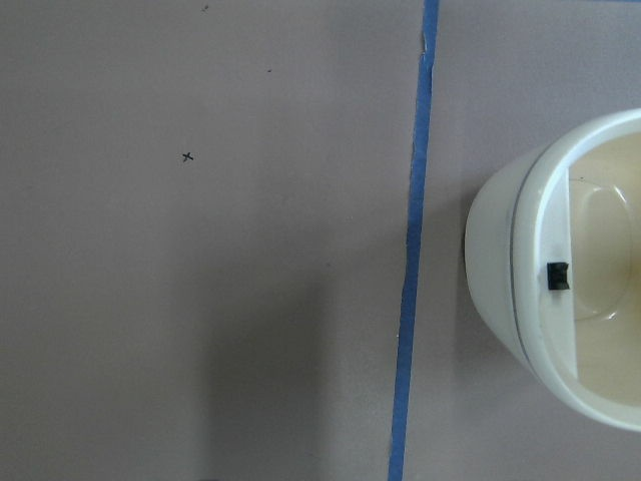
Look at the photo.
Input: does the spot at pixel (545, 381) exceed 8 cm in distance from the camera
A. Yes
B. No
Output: A
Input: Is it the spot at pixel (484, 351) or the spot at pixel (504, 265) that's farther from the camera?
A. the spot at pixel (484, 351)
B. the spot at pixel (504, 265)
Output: A
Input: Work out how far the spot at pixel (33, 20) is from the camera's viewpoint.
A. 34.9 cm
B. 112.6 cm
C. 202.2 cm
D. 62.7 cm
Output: A
